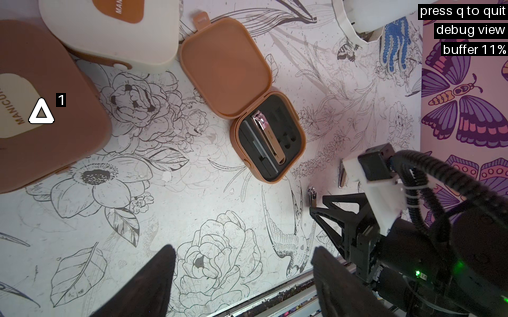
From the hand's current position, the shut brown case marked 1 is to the left.
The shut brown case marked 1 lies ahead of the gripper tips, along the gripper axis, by 8.1cm.
